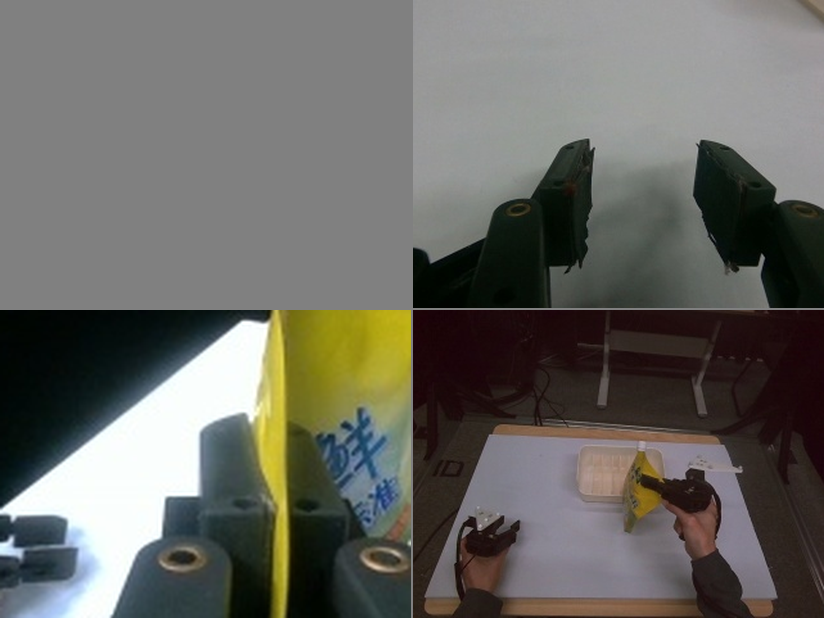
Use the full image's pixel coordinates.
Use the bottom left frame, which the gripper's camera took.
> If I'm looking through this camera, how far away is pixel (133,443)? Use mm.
558 mm
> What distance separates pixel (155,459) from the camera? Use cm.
52.5 cm
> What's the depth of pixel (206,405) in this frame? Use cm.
56.3 cm
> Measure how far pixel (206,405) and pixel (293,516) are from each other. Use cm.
48.5 cm
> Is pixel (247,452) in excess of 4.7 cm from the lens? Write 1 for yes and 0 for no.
1
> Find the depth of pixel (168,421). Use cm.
56.5 cm
